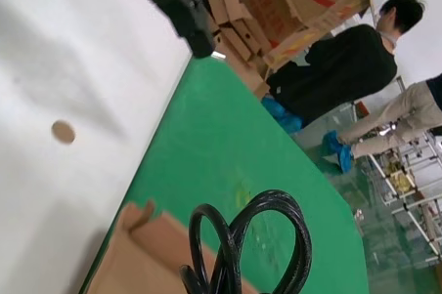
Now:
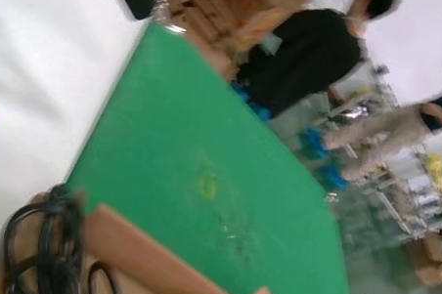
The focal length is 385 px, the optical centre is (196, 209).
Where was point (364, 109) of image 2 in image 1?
[393, 127]
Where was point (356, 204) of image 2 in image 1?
[382, 223]
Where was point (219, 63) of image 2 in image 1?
[252, 81]
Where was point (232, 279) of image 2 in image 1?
[263, 284]
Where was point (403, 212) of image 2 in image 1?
[431, 233]
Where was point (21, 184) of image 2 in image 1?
[94, 191]
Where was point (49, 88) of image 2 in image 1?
[114, 110]
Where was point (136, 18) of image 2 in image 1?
[196, 57]
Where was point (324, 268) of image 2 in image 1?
[348, 280]
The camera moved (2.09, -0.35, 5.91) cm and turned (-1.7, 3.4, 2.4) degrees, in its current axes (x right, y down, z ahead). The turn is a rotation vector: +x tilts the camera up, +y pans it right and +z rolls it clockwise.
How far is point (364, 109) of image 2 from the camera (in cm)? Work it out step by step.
Match in image 1: (393, 127)
Lens distortion: small
Corrected for the turn = (393, 127) rotated by (1.7, -3.4, -2.4) degrees = (363, 110)
Parallax in x = 363 - 364 = -1 px, too small to triangulate
Depth by eye ~ 461.2 cm
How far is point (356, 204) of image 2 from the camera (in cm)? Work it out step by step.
Match in image 1: (382, 223)
Lens distortion: small
Corrected for the turn = (382, 223) rotated by (1.7, -3.4, -2.4) degrees = (355, 204)
Parallax in x = 355 - 356 = -1 px, too small to triangulate
Depth by eye ~ 409.3 cm
